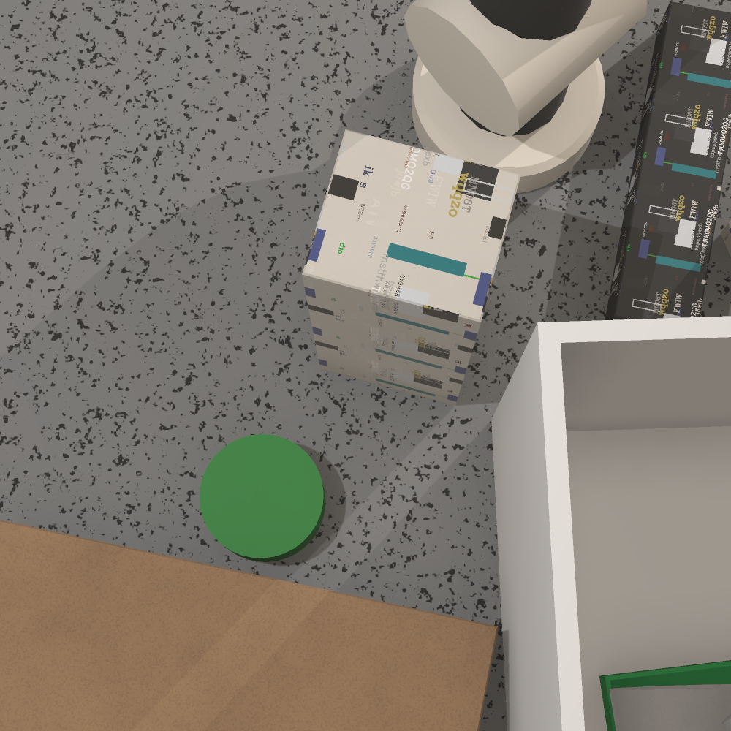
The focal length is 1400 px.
(1) What's farther from the viewpoint: the cylinder located at [262, 498] or the box located at [404, 264]?
Solution: The cylinder is further.
(2) need distance the spot at pixel [477, 351] to the box located at [404, 264]
Solution: My estimate is 195 mm.
(3) How much is the distance from the cylinder located at [262, 498] to the spot at pixel [428, 82]?
Solution: It's about 238 mm.
(4) Check: the spot at pixel [492, 158] nearer than 2000 mm to camera? (Y/N)
Solution: Y
(5) What's the spatial distance between the spot at pixel [1, 493] and the spot at pixel [492, 158]?
Solution: They're about 314 mm apart.
